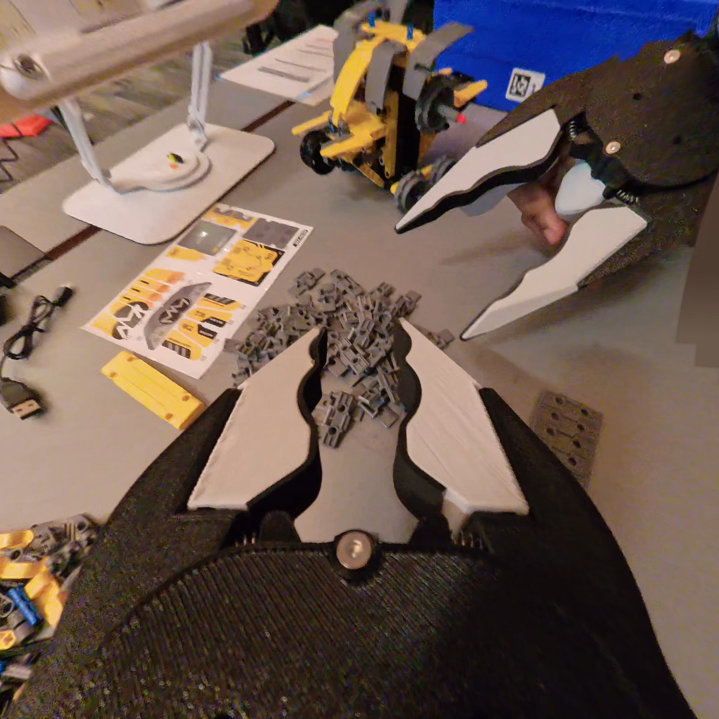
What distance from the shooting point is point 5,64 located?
0.186 meters

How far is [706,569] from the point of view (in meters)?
0.163

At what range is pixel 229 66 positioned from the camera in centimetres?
241.5

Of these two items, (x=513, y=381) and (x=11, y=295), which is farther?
(x=11, y=295)

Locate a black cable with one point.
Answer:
(27, 342)

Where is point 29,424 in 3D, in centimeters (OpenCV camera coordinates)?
(-24.3, 4.8, 22.2)

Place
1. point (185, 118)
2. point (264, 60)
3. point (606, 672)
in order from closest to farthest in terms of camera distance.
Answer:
point (606, 672)
point (185, 118)
point (264, 60)

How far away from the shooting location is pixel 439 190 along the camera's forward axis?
18.9cm

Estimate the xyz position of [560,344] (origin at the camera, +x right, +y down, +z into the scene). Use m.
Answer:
(0.157, -0.012, 0.235)

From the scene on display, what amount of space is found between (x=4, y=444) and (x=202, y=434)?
0.256 metres

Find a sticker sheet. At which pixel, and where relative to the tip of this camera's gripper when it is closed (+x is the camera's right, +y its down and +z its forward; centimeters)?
(198, 288), offset (-15.1, -5.2, 13.0)

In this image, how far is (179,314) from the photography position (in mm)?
268

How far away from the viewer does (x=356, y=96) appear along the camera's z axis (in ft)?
0.893

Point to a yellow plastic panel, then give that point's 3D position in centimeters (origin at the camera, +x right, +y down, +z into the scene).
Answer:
(153, 389), at (-15.2, 2.2, 22.3)

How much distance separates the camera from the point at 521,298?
6.71 inches

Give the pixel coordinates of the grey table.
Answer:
[644, 464]

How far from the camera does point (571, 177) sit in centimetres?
18.1

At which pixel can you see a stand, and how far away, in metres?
[167, 187], 0.352 metres

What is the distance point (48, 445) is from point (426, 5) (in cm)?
173.2

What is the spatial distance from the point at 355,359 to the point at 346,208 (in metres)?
0.202

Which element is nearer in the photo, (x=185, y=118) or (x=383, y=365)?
(x=383, y=365)

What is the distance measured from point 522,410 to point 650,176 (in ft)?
0.468
